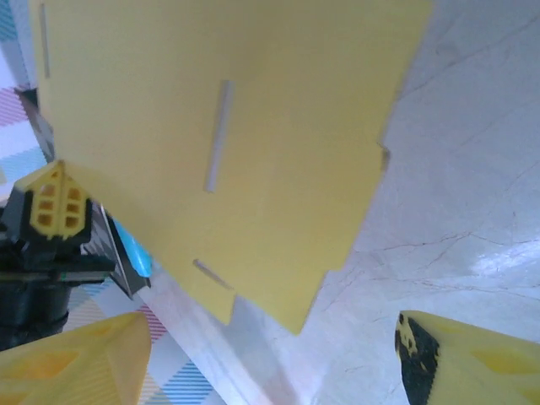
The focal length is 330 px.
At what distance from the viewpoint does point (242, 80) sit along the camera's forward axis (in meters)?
0.120

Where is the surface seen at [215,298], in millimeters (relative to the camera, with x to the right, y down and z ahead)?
(-26, 48, 169)

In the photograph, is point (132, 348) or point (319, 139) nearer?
point (132, 348)

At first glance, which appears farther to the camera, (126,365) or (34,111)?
(34,111)

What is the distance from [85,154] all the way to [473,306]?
27.3 cm

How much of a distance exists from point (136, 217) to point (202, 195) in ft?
0.239

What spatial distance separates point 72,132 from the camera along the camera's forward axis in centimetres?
24.0

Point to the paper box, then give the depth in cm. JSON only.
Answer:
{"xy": [228, 126], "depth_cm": 13.2}

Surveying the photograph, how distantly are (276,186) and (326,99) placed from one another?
0.037m

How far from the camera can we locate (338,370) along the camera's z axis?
0.333 m

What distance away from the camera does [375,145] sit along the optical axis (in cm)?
9.3

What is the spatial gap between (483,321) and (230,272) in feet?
0.511

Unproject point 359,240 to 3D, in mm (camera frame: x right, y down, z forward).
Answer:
(65, 26, 230)

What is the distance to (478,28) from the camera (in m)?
0.132

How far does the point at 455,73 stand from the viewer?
0.145 metres

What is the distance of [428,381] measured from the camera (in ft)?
0.250

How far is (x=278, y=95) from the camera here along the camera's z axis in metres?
0.111

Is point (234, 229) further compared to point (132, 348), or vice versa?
point (234, 229)
